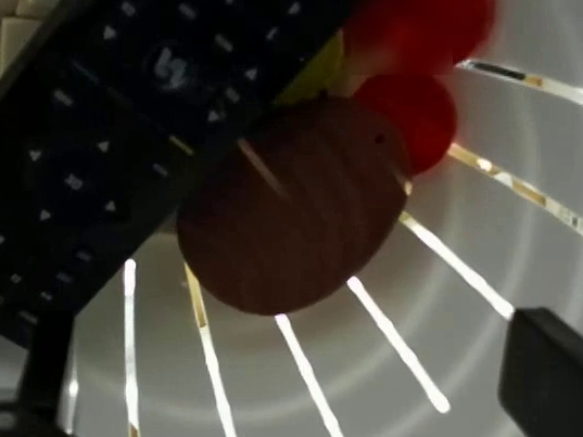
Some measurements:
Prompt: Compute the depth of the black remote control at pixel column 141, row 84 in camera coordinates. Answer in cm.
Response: 18.7cm

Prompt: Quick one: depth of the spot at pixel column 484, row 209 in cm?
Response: 23.5cm

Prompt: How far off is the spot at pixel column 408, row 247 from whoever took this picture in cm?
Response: 24.9cm

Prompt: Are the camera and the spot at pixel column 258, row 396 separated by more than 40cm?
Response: No

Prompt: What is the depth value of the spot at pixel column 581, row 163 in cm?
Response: 21.4cm

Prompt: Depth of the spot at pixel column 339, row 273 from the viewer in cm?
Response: 23.4cm

